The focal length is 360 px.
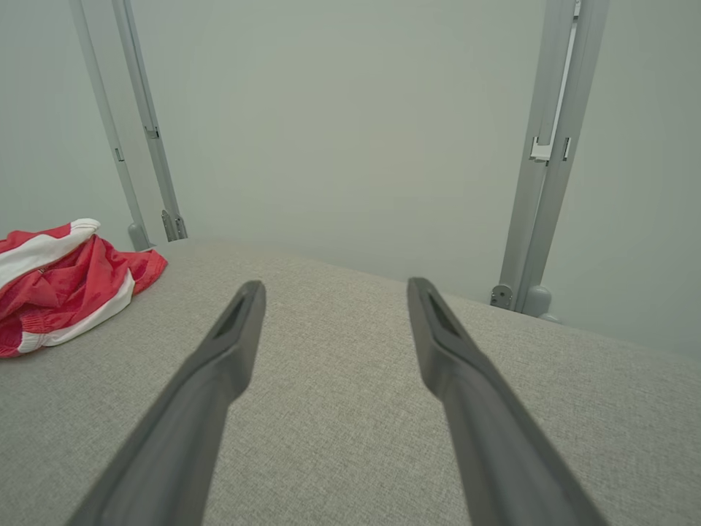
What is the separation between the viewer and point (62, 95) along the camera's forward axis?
0.79m

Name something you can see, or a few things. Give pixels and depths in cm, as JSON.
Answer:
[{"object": "garment", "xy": [2, 300], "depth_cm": 31.7}]

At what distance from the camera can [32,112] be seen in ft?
2.43

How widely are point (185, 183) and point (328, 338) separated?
2.976 ft

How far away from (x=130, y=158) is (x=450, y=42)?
2.875 feet

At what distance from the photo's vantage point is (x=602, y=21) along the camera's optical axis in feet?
1.60

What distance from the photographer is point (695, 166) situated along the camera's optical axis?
49.9cm

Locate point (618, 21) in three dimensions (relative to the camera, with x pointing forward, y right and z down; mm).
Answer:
(479, 351, -317)

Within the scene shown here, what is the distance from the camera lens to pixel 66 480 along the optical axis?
22.4cm

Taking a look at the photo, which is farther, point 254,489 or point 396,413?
point 396,413

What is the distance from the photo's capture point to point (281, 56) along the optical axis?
723 mm

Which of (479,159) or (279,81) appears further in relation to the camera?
(279,81)

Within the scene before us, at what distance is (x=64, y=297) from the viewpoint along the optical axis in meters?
0.35

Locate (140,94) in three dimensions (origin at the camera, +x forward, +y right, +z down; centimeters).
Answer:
(95.0, -58.5, -47.1)

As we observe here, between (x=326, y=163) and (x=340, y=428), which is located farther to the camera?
(x=326, y=163)

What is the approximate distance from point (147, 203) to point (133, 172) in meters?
0.10

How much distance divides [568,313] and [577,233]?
15.1 cm

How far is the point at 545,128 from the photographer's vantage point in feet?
1.84
